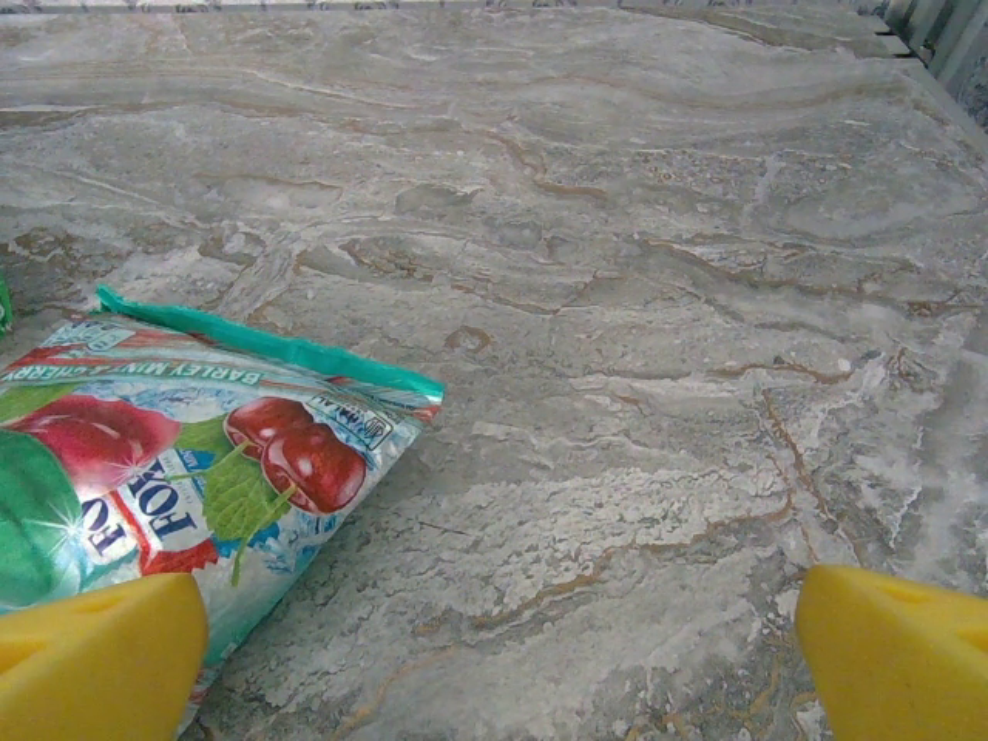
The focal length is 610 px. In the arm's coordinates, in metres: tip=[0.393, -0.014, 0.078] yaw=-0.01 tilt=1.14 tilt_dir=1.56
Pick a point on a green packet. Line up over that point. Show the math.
Green packet: pixel (176, 439)
Spot straight below the gripper: (503, 689)
Gap right in the picture ≈ -0.071 m
Gap up in the picture ≈ 0.042 m
Picture right, in the arm's axes = (cos(yaw), sin(yaw)) = (cos(-0.01), sin(-0.01)) = (1.000, -0.010)
Picture up, in the arm's axes = (-sin(yaw), cos(yaw)) = (0.010, 1.000)
Move = gap right × picture right + gap up × picture up = -0.071 × (1.000, -0.010) + 0.042 × (0.010, 1.000) = (-0.071, 0.043) m
Target = tip + move = (0.393, -0.014) + (-0.071, 0.043) = (0.322, 0.029) m
Length of the move = √((-0.071)² + 0.043²) = 0.083 m
Already lined up (within 0.02 m)? 0.083 ≥ 0.02, so no
